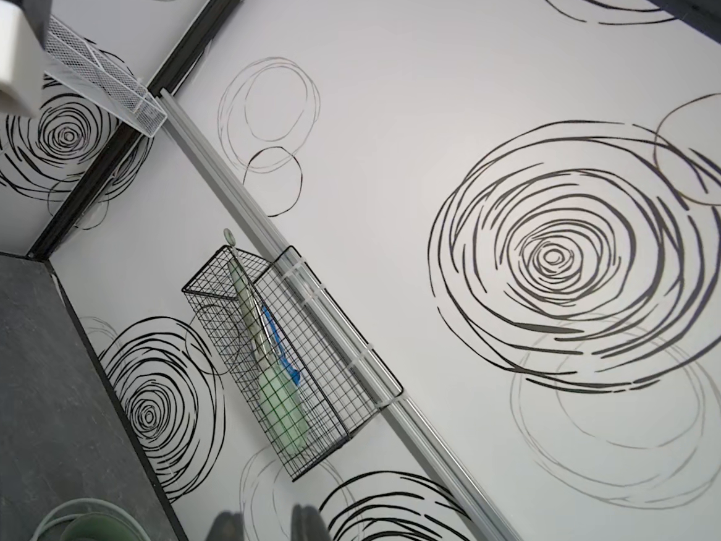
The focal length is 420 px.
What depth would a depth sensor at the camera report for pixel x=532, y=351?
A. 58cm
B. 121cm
A
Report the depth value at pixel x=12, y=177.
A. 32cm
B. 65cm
B
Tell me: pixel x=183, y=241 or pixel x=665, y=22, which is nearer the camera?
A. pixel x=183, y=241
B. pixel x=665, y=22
B
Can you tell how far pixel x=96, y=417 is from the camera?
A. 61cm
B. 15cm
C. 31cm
A
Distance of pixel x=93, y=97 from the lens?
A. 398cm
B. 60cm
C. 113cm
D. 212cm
B
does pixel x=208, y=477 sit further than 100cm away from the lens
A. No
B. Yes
A
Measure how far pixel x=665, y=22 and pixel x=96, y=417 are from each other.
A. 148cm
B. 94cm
B
